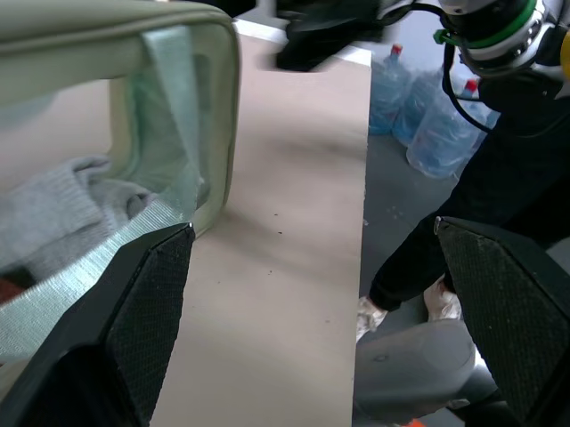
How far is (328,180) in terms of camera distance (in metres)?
0.332

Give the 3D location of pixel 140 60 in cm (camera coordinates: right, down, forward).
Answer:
(-6.2, -6.6, 14.8)

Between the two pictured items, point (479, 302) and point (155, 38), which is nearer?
point (479, 302)

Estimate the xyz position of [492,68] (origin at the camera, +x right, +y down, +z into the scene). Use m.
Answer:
(0.170, -0.120, 0.284)

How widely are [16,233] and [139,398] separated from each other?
20.5 centimetres

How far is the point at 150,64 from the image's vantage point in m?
0.154

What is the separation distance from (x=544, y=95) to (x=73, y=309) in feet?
1.190

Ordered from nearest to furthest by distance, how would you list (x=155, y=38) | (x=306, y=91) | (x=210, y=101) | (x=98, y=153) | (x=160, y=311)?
1. (x=160, y=311)
2. (x=155, y=38)
3. (x=210, y=101)
4. (x=98, y=153)
5. (x=306, y=91)

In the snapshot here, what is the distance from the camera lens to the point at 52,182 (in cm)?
24.5

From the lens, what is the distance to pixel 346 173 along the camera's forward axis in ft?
1.131

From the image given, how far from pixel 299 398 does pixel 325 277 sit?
85mm

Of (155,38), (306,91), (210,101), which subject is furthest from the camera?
(306,91)

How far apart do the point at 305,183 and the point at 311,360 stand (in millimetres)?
164

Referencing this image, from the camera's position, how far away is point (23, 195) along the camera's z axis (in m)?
0.236

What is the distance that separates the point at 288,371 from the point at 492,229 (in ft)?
0.488

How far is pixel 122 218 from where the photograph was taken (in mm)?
233

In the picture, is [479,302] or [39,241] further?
[39,241]

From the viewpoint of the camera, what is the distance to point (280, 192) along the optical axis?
1.006ft

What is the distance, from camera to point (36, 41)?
0.113m

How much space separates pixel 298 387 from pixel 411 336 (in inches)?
9.38

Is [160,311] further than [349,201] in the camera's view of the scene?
No

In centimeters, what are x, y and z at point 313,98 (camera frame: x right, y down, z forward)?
(3.5, -14.8, 44.8)

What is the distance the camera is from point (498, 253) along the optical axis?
0.246 ft
